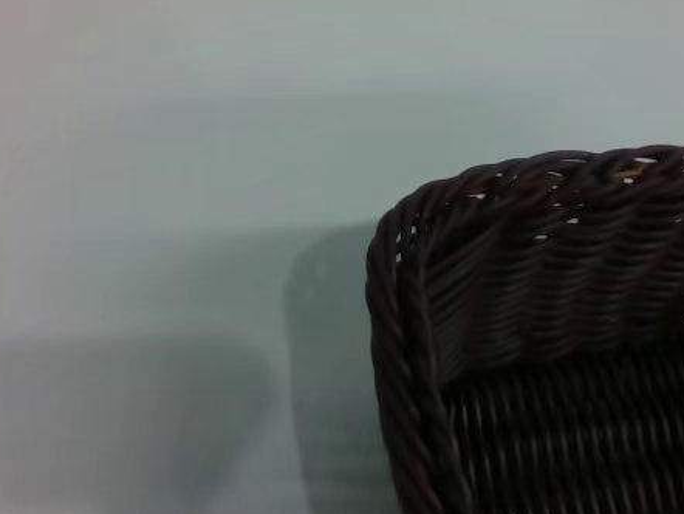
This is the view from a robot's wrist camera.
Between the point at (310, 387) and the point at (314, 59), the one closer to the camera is the point at (310, 387).
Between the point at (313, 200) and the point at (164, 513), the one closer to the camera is the point at (164, 513).
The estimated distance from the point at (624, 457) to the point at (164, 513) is 0.179 metres.
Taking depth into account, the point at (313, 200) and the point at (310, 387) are 0.087 metres apart.
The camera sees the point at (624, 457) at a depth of 0.372 metres.
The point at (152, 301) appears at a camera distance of 0.371 metres.
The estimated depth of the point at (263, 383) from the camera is 0.365 metres.
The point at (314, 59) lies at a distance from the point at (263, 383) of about 0.165 metres.
